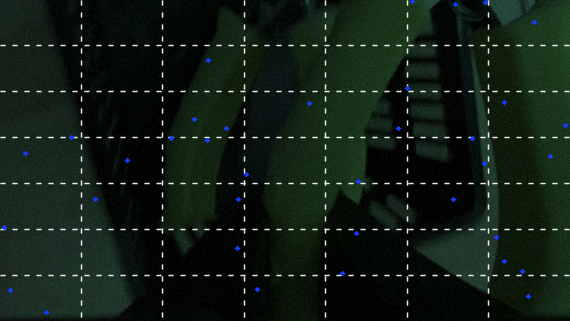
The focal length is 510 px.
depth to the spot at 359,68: 3.7 inches.
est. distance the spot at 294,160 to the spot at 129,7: 4.1 inches.
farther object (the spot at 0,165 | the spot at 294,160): The spot at 0,165.
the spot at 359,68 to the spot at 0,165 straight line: 4.9 inches.
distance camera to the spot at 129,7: 6.5 inches.
